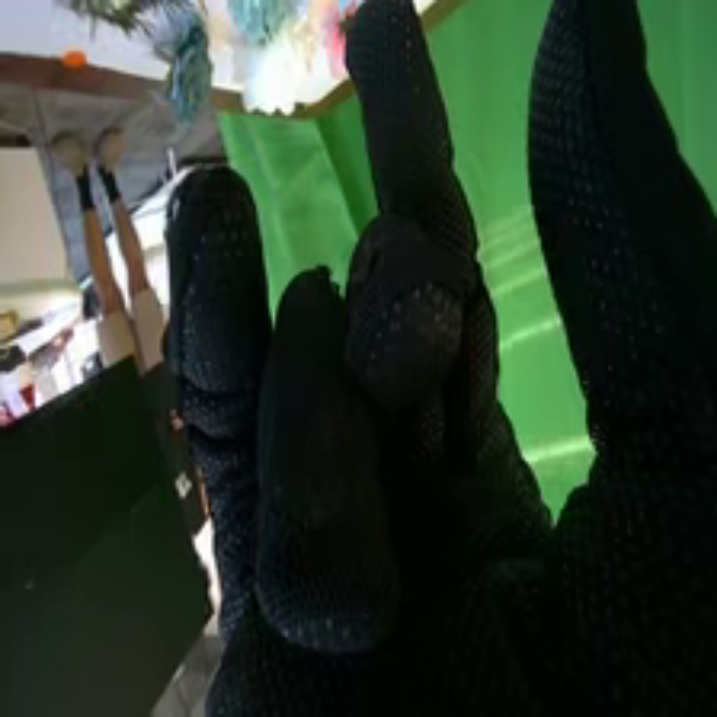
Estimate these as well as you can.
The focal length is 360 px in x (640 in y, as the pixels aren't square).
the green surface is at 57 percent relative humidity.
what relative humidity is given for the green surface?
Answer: it's given as 57 percent.
Which is nearest the camera out of the blue flower near x=187, y=68 and the spot at x=292, y=228?
Answer: the blue flower near x=187, y=68
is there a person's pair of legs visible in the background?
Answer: yes, off to the left
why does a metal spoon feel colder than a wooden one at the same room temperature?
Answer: metal conducts heat away from your hand faster than wood does.
Who is nearer to the camera, the spot at x=56, y=49 or the spot at x=91, y=430?
Answer: the spot at x=56, y=49
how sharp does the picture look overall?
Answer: pretty soft and blurry
Camera-to-spot at x=72, y=600 range?
Answer: 23.7 in
Give me the direct distance from the spot at x=72, y=600 to the blue flower near x=187, y=68.
Answer: 24.2 in
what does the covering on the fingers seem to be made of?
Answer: black mesh-like fabric
